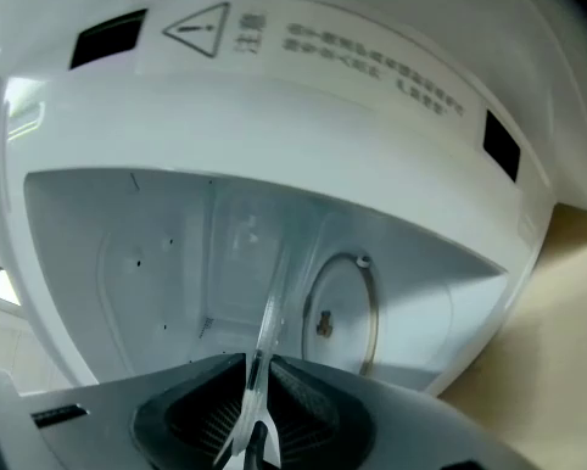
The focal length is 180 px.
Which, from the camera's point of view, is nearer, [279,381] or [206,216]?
[279,381]

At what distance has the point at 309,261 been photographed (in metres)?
0.287

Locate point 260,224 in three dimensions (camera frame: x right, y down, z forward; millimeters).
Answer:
(-51, -17, 284)

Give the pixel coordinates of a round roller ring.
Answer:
(341, 312)

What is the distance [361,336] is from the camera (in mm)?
145

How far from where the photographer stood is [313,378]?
69 mm

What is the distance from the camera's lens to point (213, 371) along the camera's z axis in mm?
66

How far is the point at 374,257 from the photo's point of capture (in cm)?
15.7

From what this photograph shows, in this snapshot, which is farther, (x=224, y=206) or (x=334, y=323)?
(x=224, y=206)

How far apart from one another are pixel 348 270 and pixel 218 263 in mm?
212

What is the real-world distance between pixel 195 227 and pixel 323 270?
188 millimetres

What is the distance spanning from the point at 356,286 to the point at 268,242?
6.30 inches

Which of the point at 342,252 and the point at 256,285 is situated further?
the point at 256,285

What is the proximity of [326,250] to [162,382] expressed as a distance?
23.2 cm

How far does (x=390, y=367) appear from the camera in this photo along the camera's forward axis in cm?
10.1

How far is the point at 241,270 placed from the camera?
305mm

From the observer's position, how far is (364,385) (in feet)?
0.201

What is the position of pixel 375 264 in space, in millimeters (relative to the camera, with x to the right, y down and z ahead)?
(70, 24, 153)
